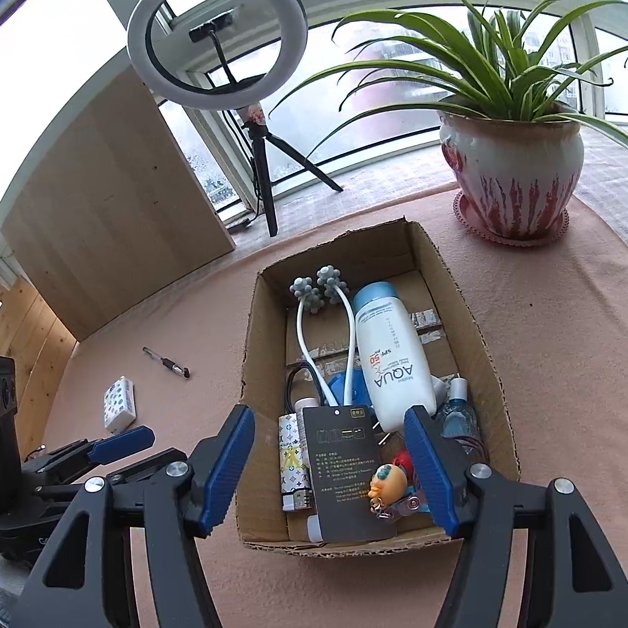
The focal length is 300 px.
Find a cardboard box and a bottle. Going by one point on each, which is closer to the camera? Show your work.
Cardboard box: at (254, 336), depth ≈ 25.6 cm
Bottle: at (392, 365), depth ≈ 19.4 cm
Comparison: 19.4 < 25.6
Closer to the camera: bottle
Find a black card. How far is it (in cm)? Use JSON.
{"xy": [346, 475], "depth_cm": 17.9}
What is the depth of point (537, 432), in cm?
17.2
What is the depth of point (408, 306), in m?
0.277
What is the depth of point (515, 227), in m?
0.257
